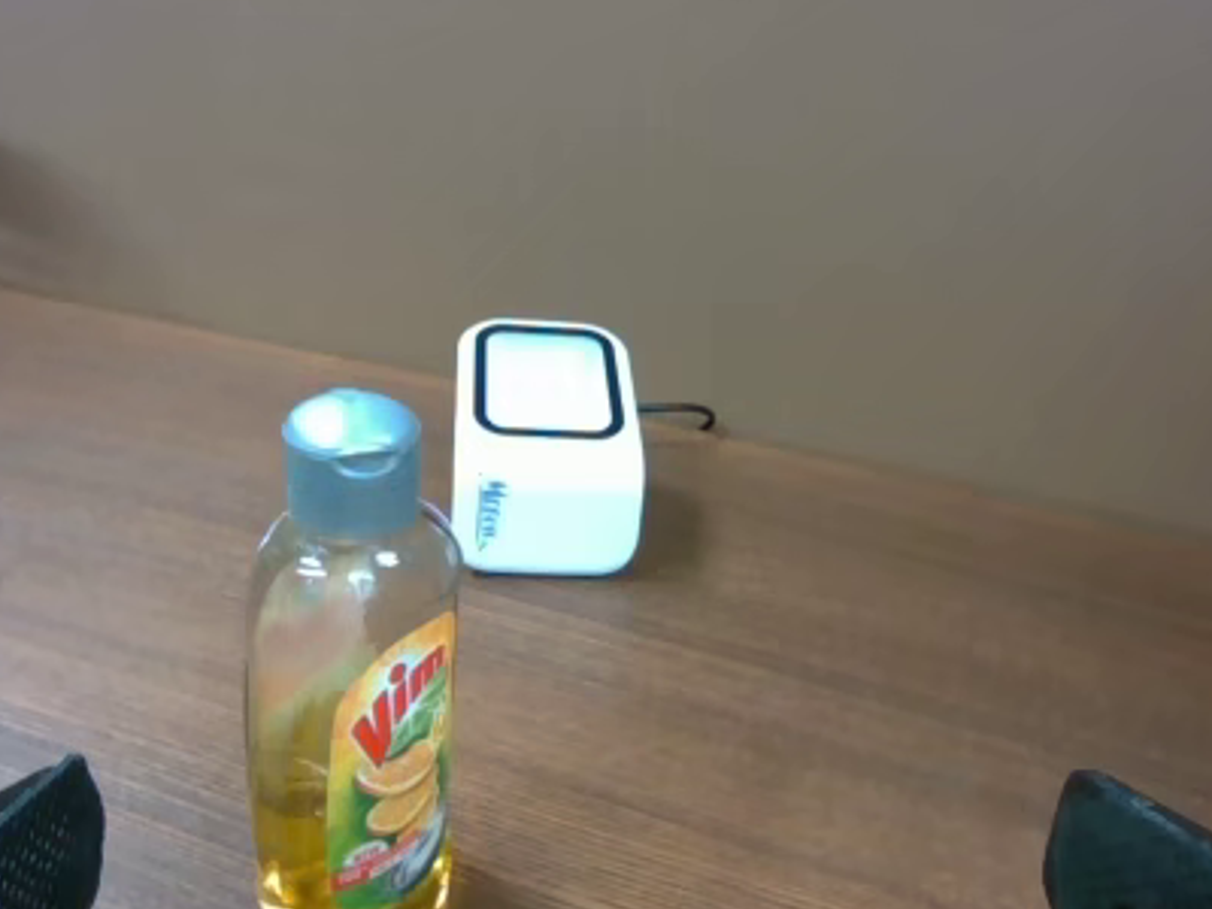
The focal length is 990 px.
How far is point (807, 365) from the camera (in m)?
0.61
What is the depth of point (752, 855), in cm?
32.9
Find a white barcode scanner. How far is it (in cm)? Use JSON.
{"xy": [546, 501], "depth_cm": 45.5}
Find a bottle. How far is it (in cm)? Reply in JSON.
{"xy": [352, 592], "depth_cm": 22.9}
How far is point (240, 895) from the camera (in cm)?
29.6
